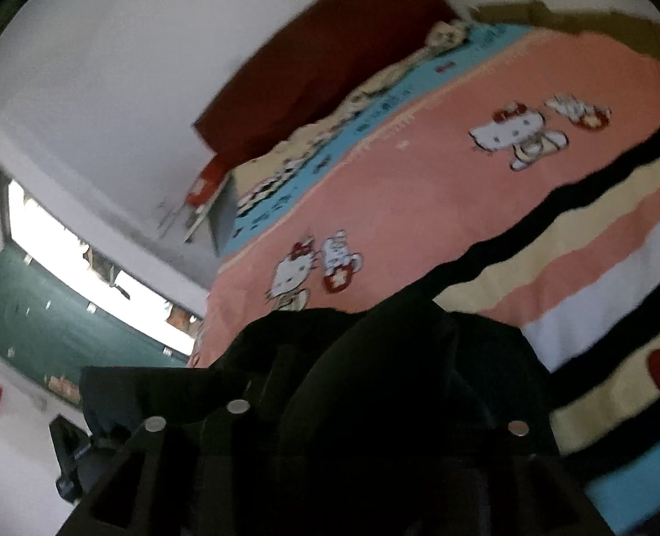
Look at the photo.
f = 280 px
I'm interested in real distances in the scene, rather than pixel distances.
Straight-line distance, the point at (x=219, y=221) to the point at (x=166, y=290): 0.5 metres.
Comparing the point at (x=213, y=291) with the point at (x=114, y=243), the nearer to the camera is the point at (x=213, y=291).
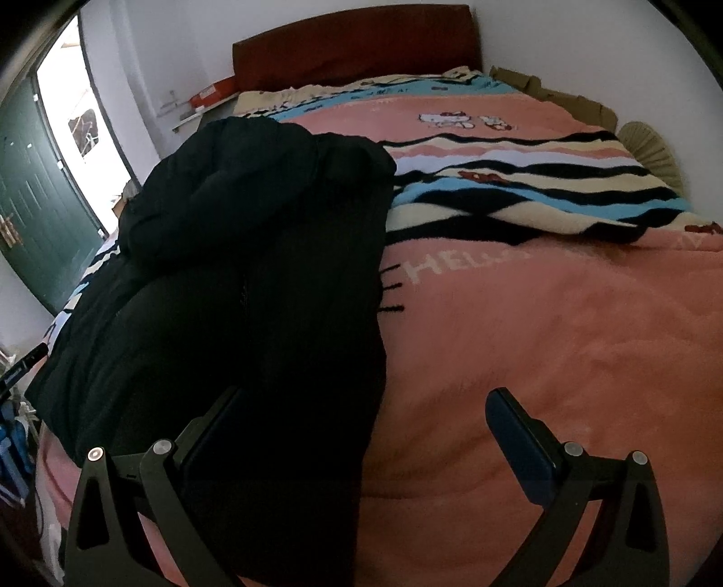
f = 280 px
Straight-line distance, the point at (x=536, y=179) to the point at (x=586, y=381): 0.3 metres.
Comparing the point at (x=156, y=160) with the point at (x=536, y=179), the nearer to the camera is the point at (x=536, y=179).
